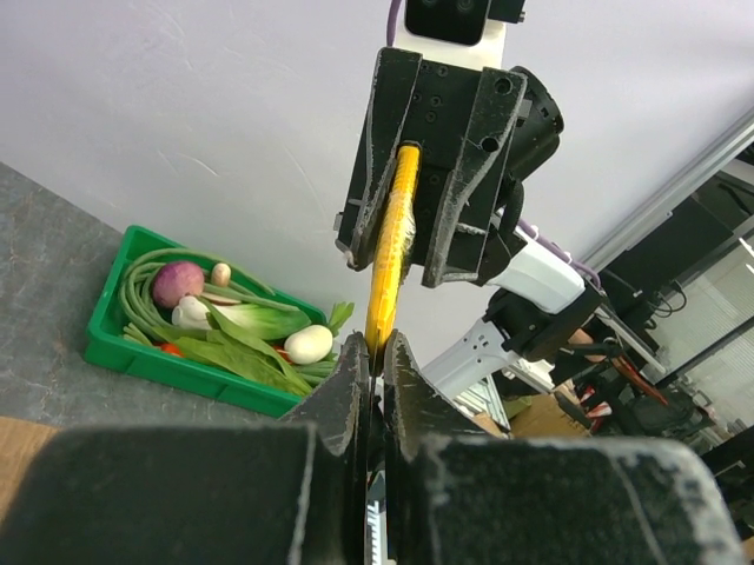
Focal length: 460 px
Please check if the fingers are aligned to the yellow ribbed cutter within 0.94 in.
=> yes
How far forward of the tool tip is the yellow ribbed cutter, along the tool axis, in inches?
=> 3.0 in
